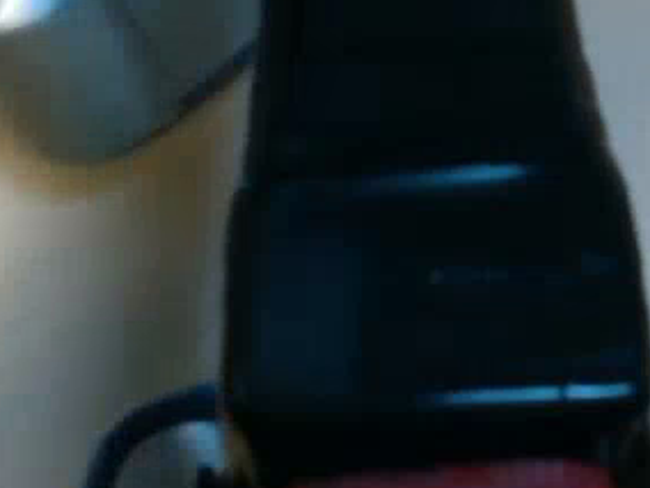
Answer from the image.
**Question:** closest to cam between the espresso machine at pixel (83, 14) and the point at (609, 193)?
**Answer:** The point at (609, 193).

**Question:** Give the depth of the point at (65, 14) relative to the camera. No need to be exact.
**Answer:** 20 centimetres.

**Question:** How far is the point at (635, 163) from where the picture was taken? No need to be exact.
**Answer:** 24 centimetres.

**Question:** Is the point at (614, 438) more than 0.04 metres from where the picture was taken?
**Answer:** Yes.

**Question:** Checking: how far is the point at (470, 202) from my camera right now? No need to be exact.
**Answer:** 9 centimetres.

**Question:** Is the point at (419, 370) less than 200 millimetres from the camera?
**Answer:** Yes.

